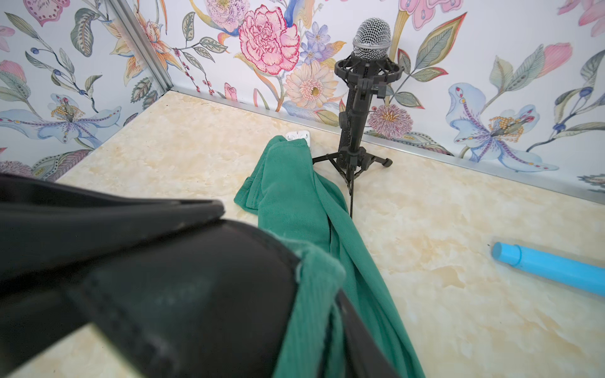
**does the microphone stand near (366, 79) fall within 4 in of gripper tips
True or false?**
false

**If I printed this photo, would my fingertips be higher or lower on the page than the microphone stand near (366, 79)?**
lower

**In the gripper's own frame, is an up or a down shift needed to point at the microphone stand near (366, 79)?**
up

